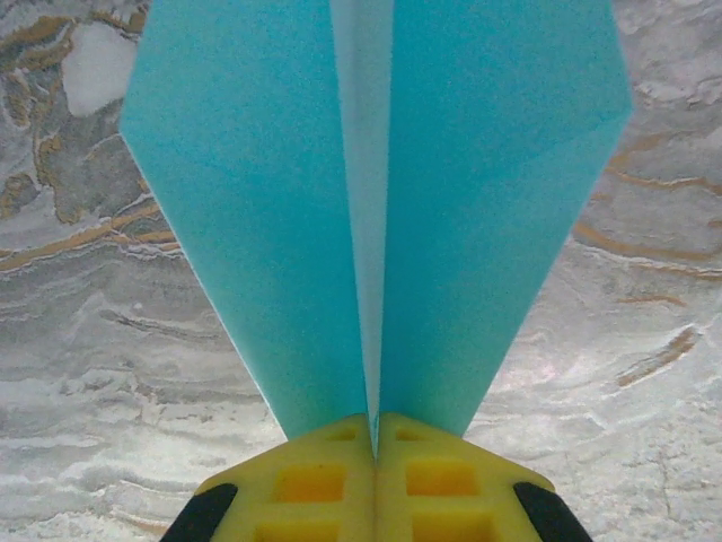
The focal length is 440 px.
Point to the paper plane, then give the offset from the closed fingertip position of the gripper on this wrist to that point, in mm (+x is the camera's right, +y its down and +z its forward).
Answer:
(271,226), offset (-18, -43, -17)

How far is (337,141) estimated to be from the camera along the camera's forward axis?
72mm

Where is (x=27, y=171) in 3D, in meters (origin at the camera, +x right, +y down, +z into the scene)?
(-0.075, -0.022, 0.097)

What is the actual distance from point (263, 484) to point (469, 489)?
3.1 cm

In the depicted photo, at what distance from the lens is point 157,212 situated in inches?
3.94

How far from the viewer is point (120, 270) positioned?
10.2 centimetres

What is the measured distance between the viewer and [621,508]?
12.4 cm

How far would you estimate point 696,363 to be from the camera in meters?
0.12

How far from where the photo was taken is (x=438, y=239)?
7.6 centimetres

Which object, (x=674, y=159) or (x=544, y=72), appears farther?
(x=674, y=159)

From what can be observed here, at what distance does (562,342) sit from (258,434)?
81mm

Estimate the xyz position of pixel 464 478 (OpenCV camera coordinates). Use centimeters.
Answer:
(1.5, 3.2, 6.9)

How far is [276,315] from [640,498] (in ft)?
0.38

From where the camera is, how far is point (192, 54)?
0.241 feet

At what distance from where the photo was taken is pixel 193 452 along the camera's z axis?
0.367 ft

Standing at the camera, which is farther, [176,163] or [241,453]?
[241,453]

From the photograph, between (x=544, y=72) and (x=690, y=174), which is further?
(x=690, y=174)

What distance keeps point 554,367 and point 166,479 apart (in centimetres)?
10.4
